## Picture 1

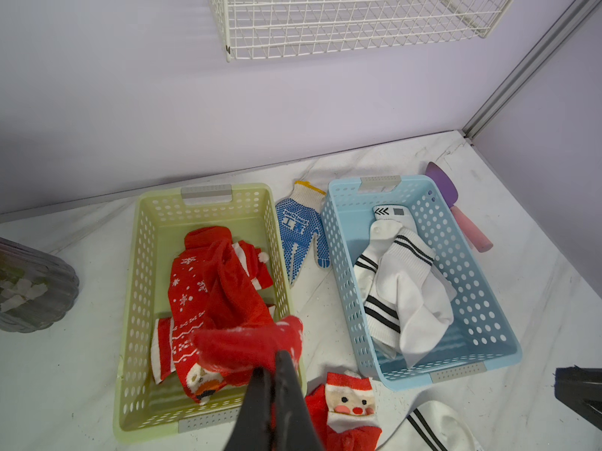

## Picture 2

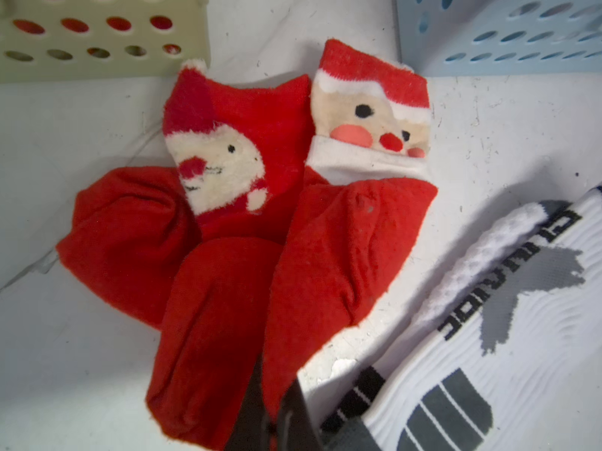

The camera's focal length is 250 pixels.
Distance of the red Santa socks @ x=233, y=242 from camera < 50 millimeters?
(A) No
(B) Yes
A
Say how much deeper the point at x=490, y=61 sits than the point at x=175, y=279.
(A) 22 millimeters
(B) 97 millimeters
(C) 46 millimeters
C
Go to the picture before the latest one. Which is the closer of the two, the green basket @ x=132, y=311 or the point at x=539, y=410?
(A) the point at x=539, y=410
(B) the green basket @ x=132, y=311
B
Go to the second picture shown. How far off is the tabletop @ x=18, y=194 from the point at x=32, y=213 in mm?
11 millimeters
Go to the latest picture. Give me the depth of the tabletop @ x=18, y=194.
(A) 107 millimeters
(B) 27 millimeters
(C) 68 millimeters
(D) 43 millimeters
A
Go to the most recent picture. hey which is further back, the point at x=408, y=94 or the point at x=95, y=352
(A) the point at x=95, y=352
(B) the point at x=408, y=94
B
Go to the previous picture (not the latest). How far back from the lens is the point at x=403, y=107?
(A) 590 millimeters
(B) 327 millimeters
A
